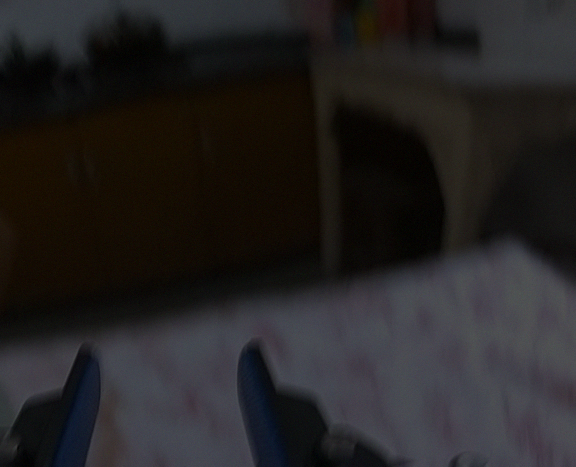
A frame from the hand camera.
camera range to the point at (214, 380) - 0.39 m.
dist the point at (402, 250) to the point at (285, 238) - 0.52 m.
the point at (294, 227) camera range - 1.67 m.
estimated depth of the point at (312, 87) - 1.46 m.
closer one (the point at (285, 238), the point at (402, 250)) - The point at (402, 250).
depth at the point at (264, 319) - 0.48 m.
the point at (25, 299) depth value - 1.42 m.
